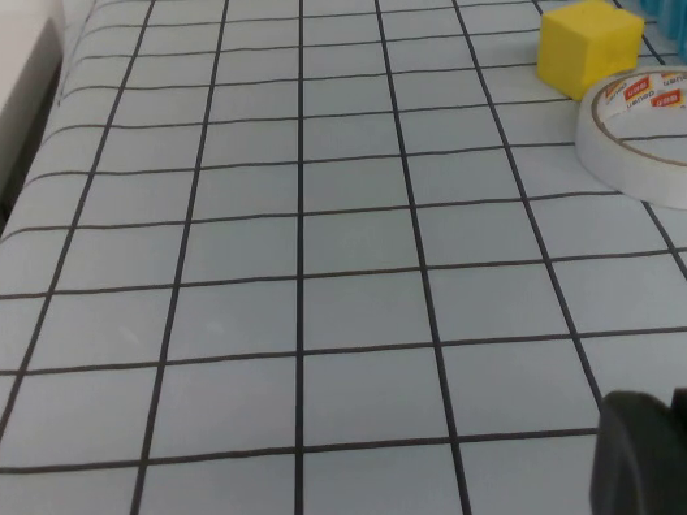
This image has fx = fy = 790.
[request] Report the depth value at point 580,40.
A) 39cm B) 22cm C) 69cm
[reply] A)
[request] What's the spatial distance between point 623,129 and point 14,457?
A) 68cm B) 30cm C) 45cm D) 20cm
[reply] B)
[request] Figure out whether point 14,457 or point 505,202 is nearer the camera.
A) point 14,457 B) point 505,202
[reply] A)
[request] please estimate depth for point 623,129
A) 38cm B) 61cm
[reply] A)
